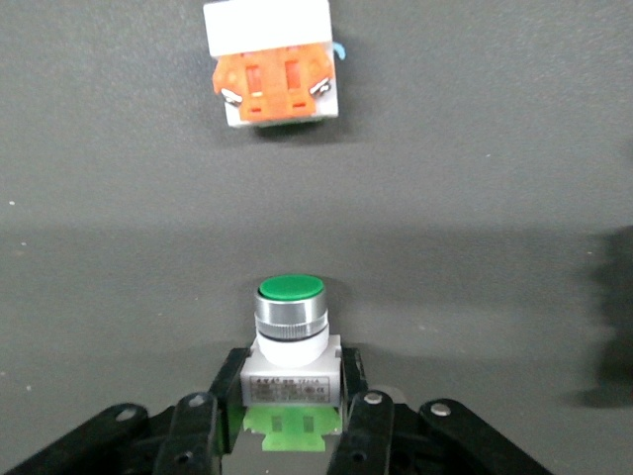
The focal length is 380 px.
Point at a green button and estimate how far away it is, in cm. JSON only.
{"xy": [289, 287], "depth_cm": 14.7}
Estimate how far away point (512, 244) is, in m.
0.15
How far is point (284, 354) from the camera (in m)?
0.14
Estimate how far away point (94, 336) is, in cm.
17.2
